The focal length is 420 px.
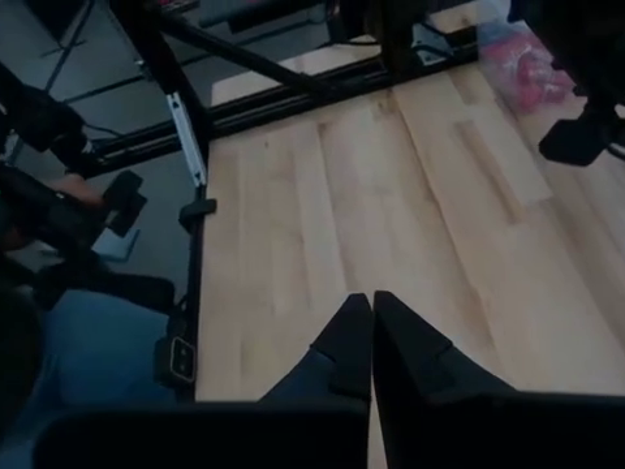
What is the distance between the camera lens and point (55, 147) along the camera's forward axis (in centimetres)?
74.7

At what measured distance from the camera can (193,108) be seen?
721 mm

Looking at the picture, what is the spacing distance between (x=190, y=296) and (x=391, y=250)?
0.897 ft

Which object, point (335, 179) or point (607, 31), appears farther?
point (335, 179)

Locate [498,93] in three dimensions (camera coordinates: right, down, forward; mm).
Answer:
(284, -216, 639)

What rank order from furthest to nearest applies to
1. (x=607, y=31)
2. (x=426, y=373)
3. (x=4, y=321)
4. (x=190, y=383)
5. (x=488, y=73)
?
(x=4, y=321), (x=488, y=73), (x=190, y=383), (x=607, y=31), (x=426, y=373)

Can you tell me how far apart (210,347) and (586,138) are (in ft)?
1.557

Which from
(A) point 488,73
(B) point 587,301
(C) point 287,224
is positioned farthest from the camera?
(A) point 488,73

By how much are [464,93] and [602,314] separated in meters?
0.393

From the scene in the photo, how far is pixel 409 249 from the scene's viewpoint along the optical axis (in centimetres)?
52.1

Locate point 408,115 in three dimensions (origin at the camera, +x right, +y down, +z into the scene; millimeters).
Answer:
(151, -188, 665)

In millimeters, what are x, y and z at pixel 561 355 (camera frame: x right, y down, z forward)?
(243, 118, 404)

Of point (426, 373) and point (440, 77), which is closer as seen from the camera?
point (426, 373)

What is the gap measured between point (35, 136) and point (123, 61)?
9.030 ft

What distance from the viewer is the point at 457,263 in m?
0.492

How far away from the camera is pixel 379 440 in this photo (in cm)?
40.5

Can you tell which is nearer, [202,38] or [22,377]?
[202,38]

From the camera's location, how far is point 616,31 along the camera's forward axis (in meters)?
0.339

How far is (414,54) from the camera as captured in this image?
2.284 feet

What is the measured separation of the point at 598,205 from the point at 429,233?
19.6 cm

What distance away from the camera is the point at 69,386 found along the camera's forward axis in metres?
0.795

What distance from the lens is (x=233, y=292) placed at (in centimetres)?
55.7

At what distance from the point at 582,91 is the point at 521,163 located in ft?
0.470
